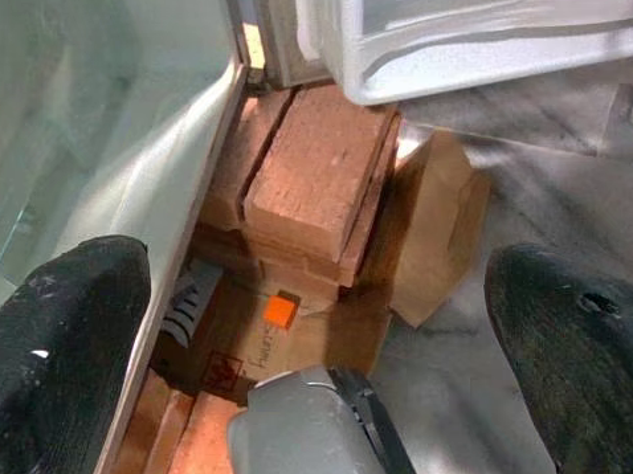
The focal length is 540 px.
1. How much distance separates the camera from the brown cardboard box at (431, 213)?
About 62.0 cm.
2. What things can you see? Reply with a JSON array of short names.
["reddish-brown bricks", "small orange block", "open cardboard box", "white plastic object", "pale glassy panel", "grey rounded object", "grey marbled surface", "dark gripper fingers"]
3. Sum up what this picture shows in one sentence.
A view from a gripper with dark fingers over an open cardboard box holding bricks and a small orange block, next to a grey marbled surface.
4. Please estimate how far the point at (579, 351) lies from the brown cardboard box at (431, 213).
About 55.7 cm.
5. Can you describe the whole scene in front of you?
I'm looking down into an open cardboard box that has reddish-brown bricks and a small bright orange block in it. A pale, glassy panel slants along the left, a white plastic object sits at the top right, and the surface on the right is grey and marbled. Two dark gripper fingers show at the left and right edges, and a grey rounded object pokes in at the bottom.
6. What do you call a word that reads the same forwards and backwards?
A palindrome
